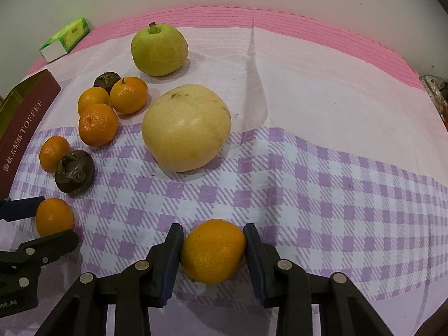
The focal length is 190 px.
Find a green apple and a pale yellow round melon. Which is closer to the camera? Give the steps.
Green apple: pixel (159, 48), depth ≈ 15.7 cm
Pale yellow round melon: pixel (186, 125), depth ≈ 11.2 cm
Depths: 11.2 < 15.7
Answer: pale yellow round melon
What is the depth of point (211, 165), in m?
0.149
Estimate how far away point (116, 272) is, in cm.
11.8
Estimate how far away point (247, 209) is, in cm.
12.9
